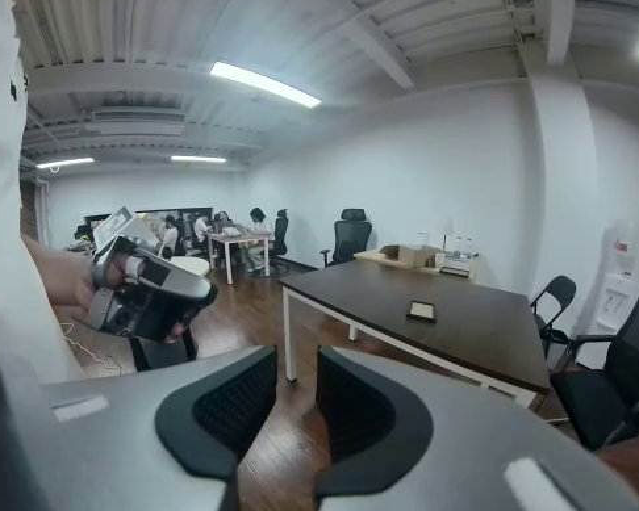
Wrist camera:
Q: For the point at (x=172, y=280) and the point at (x=326, y=191), which is farther from the camera?
A: The point at (x=326, y=191) sits farther back.
Q: How far off is the point at (x=172, y=280) from the point at (x=452, y=116)?
A: roughly 8.0 feet
Q: Can you tell if the point at (x=303, y=103) is more than 2.9 feet away from the camera?
A: Yes.
Q: Along the viewing direction, how far away is the point at (x=146, y=191)?
A: Roughly 11.2 feet from the viewpoint.
Q: The point at (x=145, y=168) and the point at (x=452, y=116): which of them is farther from the lens?
A: the point at (x=145, y=168)
Q: What is the depth value of the point at (x=335, y=139)?
A: 8.5 feet or so.
Q: What is the direct line distance between the point at (x=303, y=103) and the point at (x=335, y=139)?
A: Around 3.0 feet, point to point.
Q: From the point at (x=326, y=191), how far is the point at (x=146, y=191)?
A: 13.2 feet or so.
